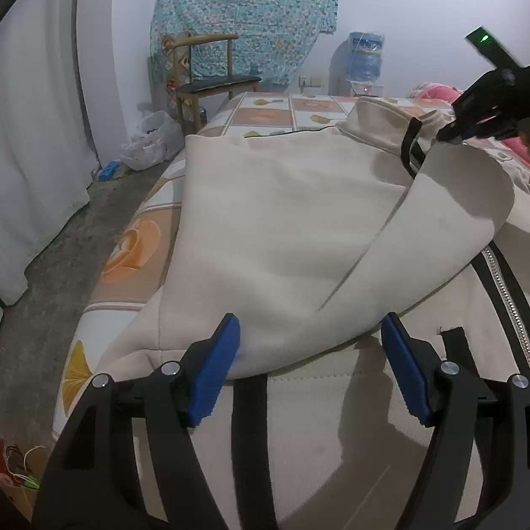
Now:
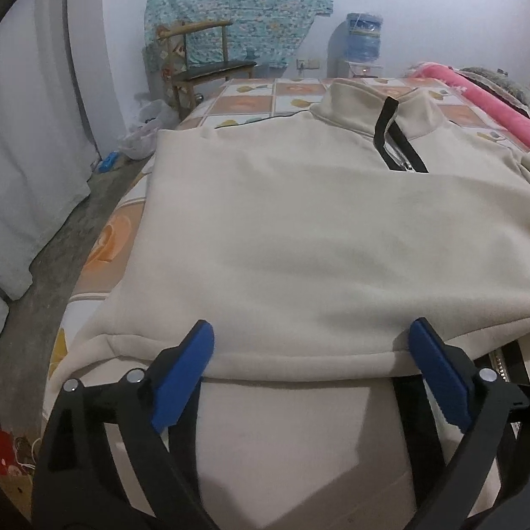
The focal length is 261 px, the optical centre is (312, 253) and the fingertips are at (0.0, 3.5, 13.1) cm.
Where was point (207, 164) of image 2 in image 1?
[243, 173]
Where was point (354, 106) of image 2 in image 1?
[381, 124]
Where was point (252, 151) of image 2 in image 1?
[286, 161]
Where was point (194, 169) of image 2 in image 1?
[231, 178]
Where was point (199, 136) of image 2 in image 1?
[231, 143]
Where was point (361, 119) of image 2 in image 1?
[388, 137]
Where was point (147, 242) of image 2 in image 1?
[190, 249]
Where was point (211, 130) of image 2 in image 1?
[241, 138]
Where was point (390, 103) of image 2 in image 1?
[415, 124]
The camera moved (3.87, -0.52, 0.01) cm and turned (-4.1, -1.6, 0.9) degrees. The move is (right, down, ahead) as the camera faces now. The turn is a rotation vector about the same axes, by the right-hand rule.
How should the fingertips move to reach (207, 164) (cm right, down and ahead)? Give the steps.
In image 1: (243, 173)
Lens distortion: too large to triangulate
Depth ~ 21.3 cm
Right of the camera ~ -9.5 cm
Down from the camera ~ -8.1 cm
Offset = (right, down, depth) - fingertips = (-9.5, -8.1, 21.3) - (0.0, 3.5, 13.1) = (-9.5, -11.6, 8.2) cm
If I closed now, would that point be between the fingertips? no
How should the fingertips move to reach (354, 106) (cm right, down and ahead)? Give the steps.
In image 1: (381, 124)
Lens distortion: too large to triangulate
Depth ~ 26.0 cm
Right of the camera ~ 4.8 cm
Down from the camera ~ -16.7 cm
Offset = (right, down, depth) - fingertips = (4.8, -16.7, 26.0) - (0.0, 3.5, 13.1) = (4.8, -20.2, 12.9) cm
If I closed now, would that point be between the fingertips? no
